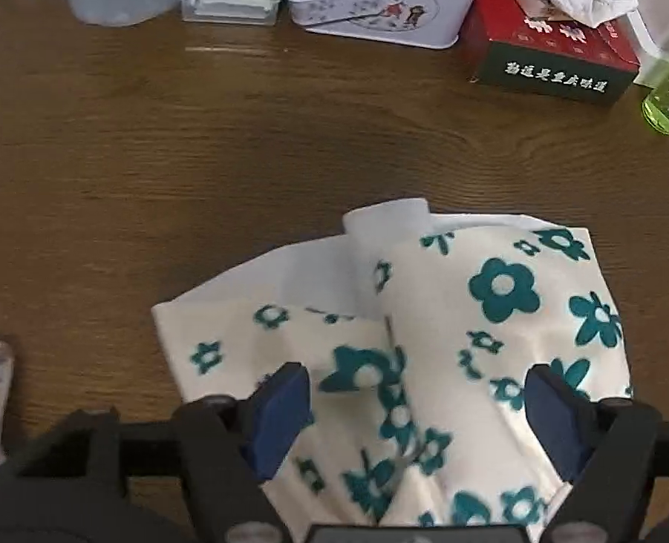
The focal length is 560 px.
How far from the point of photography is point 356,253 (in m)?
0.240

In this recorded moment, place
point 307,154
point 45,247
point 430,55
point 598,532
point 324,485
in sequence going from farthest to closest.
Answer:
point 430,55, point 307,154, point 45,247, point 324,485, point 598,532

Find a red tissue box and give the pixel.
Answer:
(549, 50)

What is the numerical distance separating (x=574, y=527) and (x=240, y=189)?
0.219m

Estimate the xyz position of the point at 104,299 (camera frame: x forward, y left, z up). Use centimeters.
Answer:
(22.4, 9.9, -1.3)

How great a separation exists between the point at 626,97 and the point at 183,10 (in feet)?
0.962

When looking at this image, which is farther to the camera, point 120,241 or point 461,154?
point 461,154

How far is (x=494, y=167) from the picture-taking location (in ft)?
0.927

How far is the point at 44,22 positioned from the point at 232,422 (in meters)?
0.301

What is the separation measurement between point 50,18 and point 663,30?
401 mm

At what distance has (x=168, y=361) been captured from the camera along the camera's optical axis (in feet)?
0.716

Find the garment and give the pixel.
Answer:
(493,294)

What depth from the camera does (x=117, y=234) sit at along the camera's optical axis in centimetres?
23.7

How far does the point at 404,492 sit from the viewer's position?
0.639ft

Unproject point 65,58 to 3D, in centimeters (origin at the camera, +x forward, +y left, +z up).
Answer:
(27.2, 15.6, 11.6)

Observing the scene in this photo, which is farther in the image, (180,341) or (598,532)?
(180,341)

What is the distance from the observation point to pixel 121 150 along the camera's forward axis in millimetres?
254

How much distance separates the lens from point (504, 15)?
28.9 centimetres

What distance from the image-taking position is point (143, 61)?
10.98 inches
